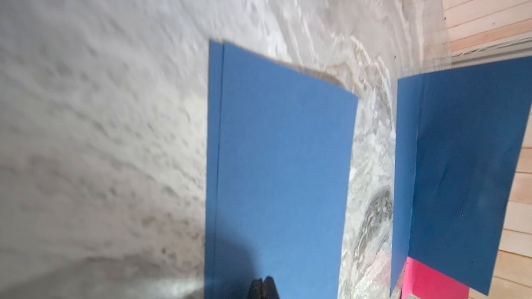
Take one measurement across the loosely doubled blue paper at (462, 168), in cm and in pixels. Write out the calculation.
True span ~ 29.0 cm
Edges: (454, 279), (470, 66)
Span in the image = sqrt((470 - 454)**2 + (279 - 66)**2) = 214 px
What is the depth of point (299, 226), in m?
0.116
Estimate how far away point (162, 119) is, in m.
0.063
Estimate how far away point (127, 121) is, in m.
0.057
